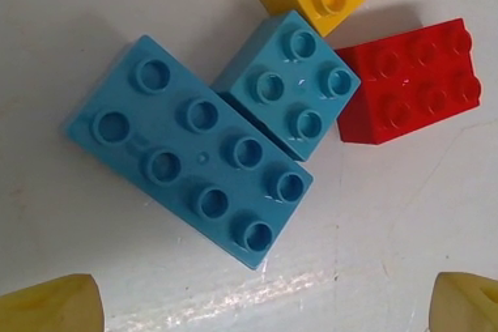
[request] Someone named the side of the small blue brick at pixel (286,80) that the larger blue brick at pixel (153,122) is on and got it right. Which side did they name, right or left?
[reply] Left
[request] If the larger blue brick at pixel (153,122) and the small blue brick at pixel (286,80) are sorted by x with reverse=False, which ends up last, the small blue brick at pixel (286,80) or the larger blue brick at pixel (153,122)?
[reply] The small blue brick
